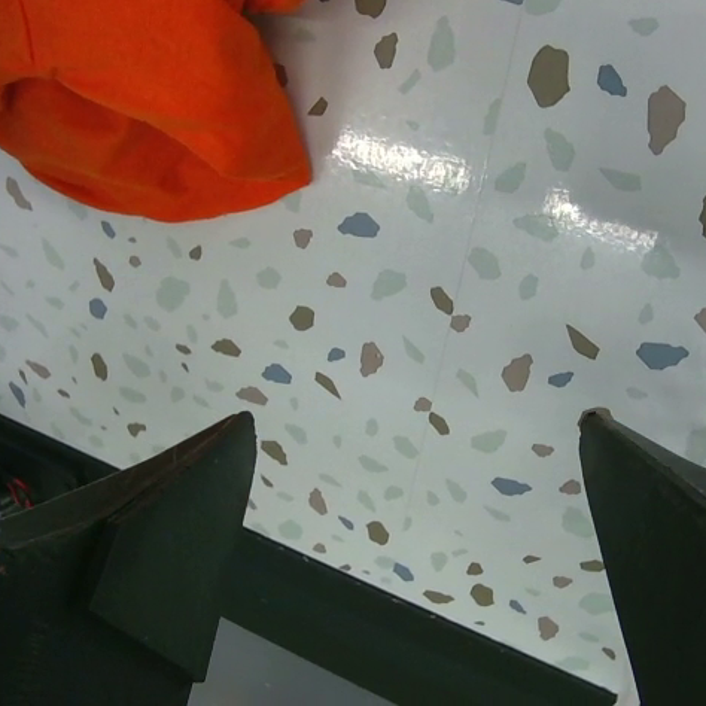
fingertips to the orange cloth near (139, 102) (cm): 14.4
